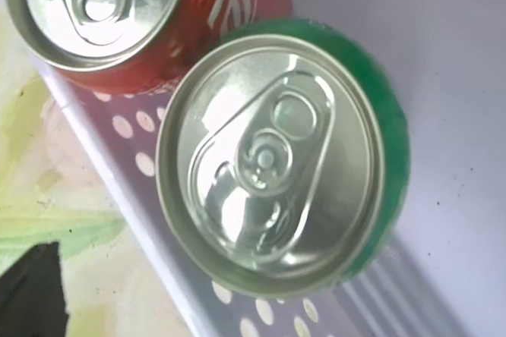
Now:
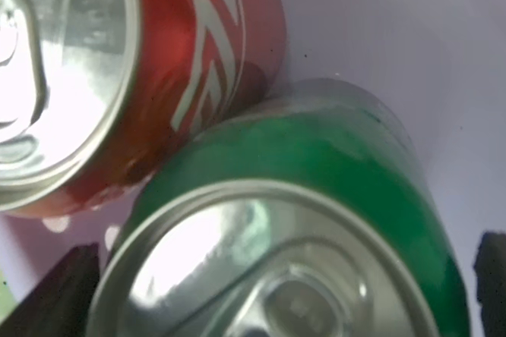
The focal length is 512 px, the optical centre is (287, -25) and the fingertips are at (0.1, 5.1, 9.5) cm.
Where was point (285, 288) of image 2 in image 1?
[283, 100]
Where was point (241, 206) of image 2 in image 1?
[253, 55]
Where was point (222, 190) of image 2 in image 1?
[241, 43]
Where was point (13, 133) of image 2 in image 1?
[107, 25]
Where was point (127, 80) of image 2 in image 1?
out of view
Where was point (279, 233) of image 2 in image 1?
[278, 69]
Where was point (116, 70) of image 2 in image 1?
out of view
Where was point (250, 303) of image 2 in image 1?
[261, 112]
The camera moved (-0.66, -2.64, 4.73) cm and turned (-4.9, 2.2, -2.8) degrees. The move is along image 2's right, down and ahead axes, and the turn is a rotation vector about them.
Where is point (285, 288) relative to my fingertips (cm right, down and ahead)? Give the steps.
In image 1: (283, 100)
Lens distortion: small
Corrected for the turn = (283, 100) rotated by (4.9, -2.2, 2.8) degrees = (259, 54)
Parallax in y = 54 - 288 = -234 px
Pixels from centre = 54 - (-25) = 79 px
Depth = (focal length · move down - pixels from centre · move ahead) / parallax = (512 · (-2.64) - 79 · 4.73) / (-234) = (-1351.68 - 373.67) / (-234) = -1725.35 / (-234) = 7.4 cm
Right of the camera ≈ 0.0 cm
Down from the camera ≈ 4.2 cm
Offset = (right, down, depth) - fingertips = (0.0, 4.2, 7.4) - (0.1, 5.1, 9.5) = (-0.1, -0.9, -2.1) cm
If I closed now, would that point be between the fingertips? maybe
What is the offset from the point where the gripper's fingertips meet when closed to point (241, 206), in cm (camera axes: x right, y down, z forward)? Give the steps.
In image 1: (253, 55)
Lens distortion: small
Corrected for the turn = (253, 55) rotated by (4.9, -2.2, 2.8) degrees = (231, 9)
Parallax in y = 9 - 206 = -197 px
Pixels from centre = 9 - (-25) = 34 px
Depth = (focal length · move down - pixels from centre · move ahead) / parallax = (512 · (-2.64) - 34 · 4.73) / (-197) = (-1351.68 - 160.82) / (-197) = -1512.5 / (-197) = 7.7 cm
Right of the camera ≈ -0.7 cm
Down from the camera ≈ 3.2 cm
Offset = (right, down, depth) - fingertips = (-0.7, 3.2, 7.7) - (0.1, 5.1, 9.5) = (-0.8, -1.9, -1.8) cm
If I closed now, would that point be between the fingertips? no
